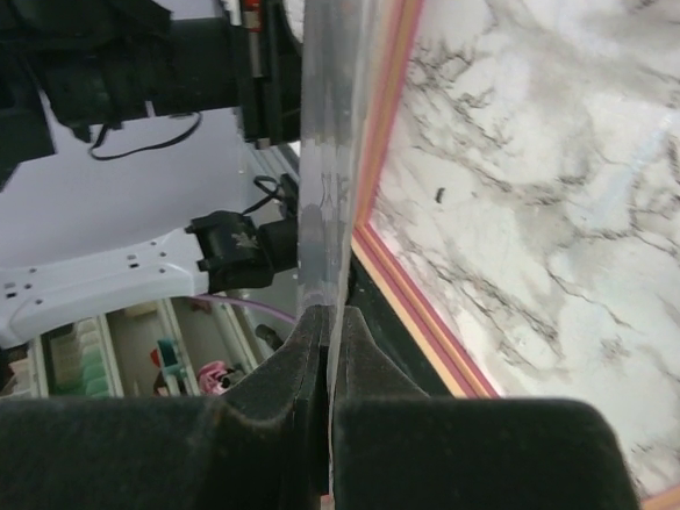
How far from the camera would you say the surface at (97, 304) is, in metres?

0.451 metres

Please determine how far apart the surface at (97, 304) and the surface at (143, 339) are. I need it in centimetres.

232.2 centimetres

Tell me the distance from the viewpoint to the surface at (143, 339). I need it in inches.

101.1 inches

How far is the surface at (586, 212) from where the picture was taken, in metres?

0.235 metres

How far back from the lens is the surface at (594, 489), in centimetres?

2.9 centimetres

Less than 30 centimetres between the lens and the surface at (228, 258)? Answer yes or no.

no

